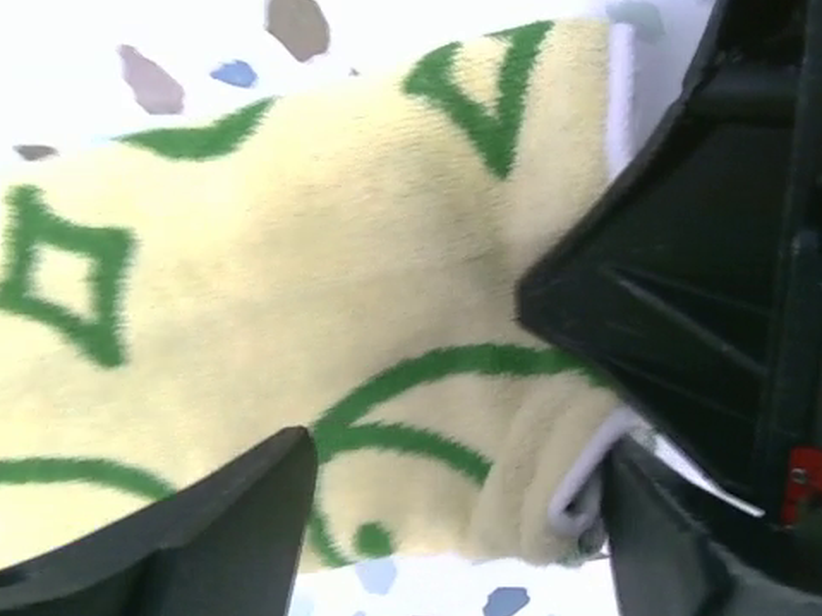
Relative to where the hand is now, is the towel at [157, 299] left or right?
Easy: left.
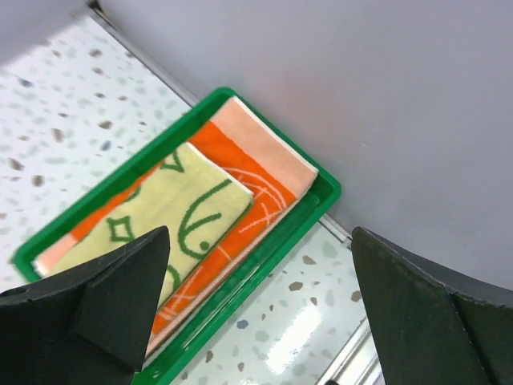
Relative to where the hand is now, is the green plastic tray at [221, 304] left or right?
Easy: left.
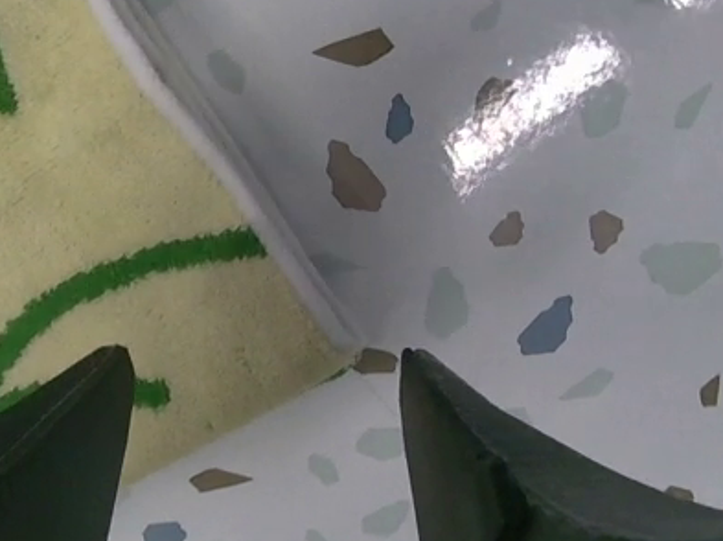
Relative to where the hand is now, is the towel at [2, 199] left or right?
Easy: left.
